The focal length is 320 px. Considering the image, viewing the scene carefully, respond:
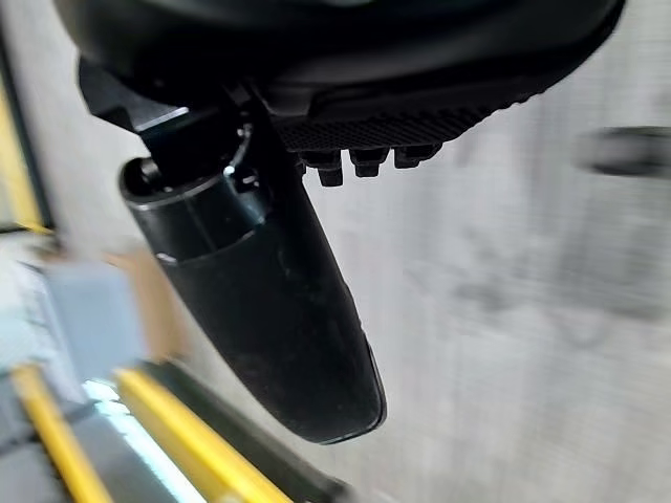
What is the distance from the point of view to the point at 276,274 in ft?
0.238

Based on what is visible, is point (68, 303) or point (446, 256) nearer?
point (446, 256)

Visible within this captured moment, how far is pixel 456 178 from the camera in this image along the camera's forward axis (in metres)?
0.620

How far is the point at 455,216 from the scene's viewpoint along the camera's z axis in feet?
2.084

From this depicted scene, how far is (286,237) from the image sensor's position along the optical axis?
0.071m

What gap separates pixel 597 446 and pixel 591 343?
7.80 inches

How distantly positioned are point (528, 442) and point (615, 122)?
0.595m

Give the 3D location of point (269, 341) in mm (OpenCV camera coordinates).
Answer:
(-17, 21, 81)

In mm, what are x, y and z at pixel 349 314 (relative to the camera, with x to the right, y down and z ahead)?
(4, 16, 92)

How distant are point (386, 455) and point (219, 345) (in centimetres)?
95.7

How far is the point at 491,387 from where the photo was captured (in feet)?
2.166

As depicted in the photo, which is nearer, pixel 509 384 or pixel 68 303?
pixel 509 384

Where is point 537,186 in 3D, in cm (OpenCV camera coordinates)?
(34.5, -12.7, 54.0)

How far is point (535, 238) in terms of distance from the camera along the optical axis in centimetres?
55.8

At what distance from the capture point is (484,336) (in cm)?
64.7

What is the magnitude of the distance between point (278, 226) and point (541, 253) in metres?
0.614

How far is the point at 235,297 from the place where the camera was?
2.90 inches

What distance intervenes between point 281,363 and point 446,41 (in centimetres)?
7.8

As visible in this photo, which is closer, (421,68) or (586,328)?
(421,68)

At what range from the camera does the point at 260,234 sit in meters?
0.068

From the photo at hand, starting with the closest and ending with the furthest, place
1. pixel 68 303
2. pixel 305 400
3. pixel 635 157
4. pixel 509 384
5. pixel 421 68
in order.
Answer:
pixel 421 68 → pixel 305 400 → pixel 635 157 → pixel 509 384 → pixel 68 303

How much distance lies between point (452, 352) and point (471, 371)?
5.2 cm

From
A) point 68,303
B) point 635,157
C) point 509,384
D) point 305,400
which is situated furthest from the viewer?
point 68,303
